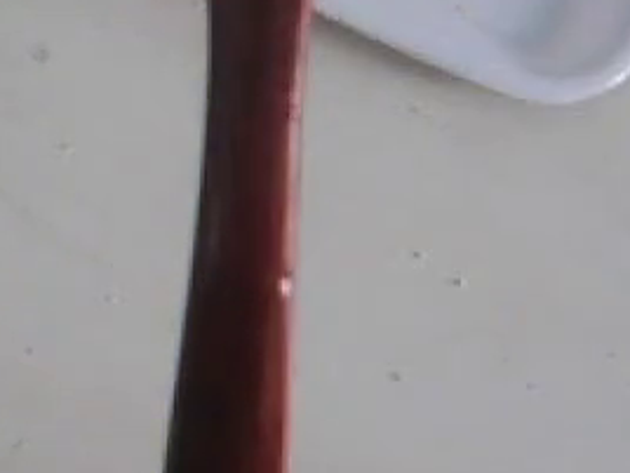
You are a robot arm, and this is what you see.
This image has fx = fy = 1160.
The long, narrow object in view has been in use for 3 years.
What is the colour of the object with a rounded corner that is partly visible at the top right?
The object at the top right is white.
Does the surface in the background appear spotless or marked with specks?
The surface is marked with small specks.
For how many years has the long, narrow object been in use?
It has been in use for 3 years.
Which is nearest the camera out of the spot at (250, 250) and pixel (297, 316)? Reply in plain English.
Comparing the spot at (250, 250) with pixel (297, 316), the nearer to the camera is the spot at (250, 250).
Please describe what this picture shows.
The picture shows a long, narrow, dark reddish-brown object running from the top to the bottom of the view over a pale, speckled surface, with part of a smooth white object at the top right.
